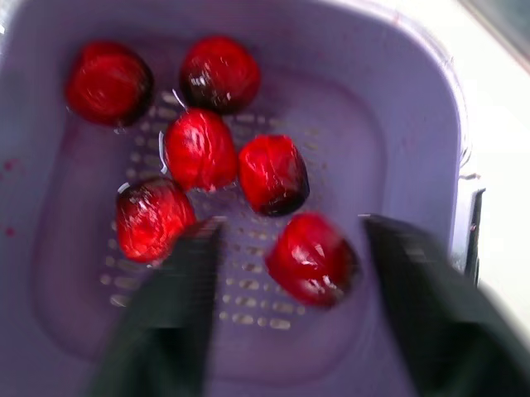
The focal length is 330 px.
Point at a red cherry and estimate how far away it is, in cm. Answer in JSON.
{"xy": [109, 87], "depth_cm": 11.7}
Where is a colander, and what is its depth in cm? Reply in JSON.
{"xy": [363, 93], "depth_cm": 13.6}
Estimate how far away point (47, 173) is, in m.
0.127
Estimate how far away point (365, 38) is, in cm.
11.0
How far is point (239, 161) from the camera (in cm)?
13.0
